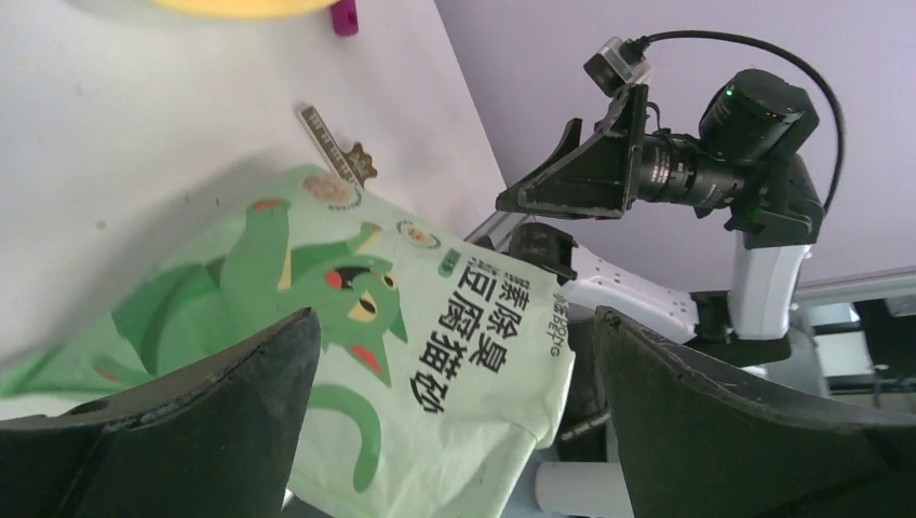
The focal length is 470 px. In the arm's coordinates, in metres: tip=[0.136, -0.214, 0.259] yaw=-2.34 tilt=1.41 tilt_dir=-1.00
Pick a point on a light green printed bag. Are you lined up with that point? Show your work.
Light green printed bag: pixel (436, 401)
Going straight down, the gripper lands at: (121, 384)
Error right in the picture ~ 0.114 m
Error up in the picture ~ -0.010 m
Picture right, in the arm's axes = (cos(yaw), sin(yaw)) = (cos(-2.34), sin(-2.34)) = (-0.696, -0.718)
Picture up, in the arm's axes = (-sin(yaw), cos(yaw)) = (0.718, -0.696)
Move = error right * picture right + error up * picture up = 0.114 * (-0.696, -0.718) + (-0.010) * (0.718, -0.696) = (-0.087, -0.075) m
Goal = tip + move = (0.136, -0.214) + (-0.087, -0.075) = (0.049, -0.289) m
Length of the move = sqrt((-0.087)**2 + (-0.075)**2) = 0.115 m
Lined up (within 0.02 m)? 0.115 >= 0.02, so no
